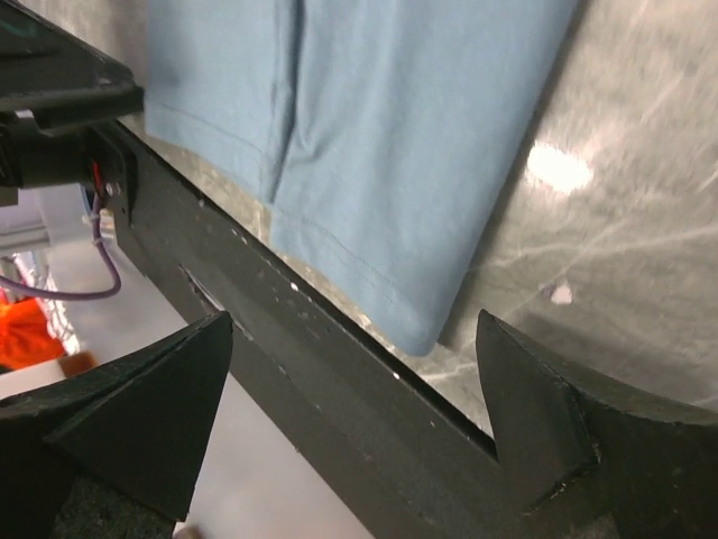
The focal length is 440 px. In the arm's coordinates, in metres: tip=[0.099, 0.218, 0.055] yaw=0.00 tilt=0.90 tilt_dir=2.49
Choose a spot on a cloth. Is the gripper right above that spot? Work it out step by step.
Cloth: pixel (370, 118)
Spot straight below the gripper: (417, 292)
Error right in the image ≈ -0.036 m
Error up in the image ≈ 0.062 m
Image right, in the arm's axes = (cos(yaw), sin(yaw)) = (cos(0.00), sin(0.00)) = (1.000, 0.000)
Image up, in the arm's axes = (-sin(yaw), cos(yaw)) = (0.000, 1.000)
Move = error right × image right + error up × image up = -0.036 × (1.000, 0.000) + 0.062 × (0.000, 1.000) = (-0.036, 0.062) m
New position = tip + move = (0.099, 0.218) + (-0.036, 0.062) = (0.063, 0.280) m
Distance to move = √((-0.036)² + 0.062²) = 0.072 m
Lined up (within 0.02 m)? 0.072 ≥ 0.02, so no
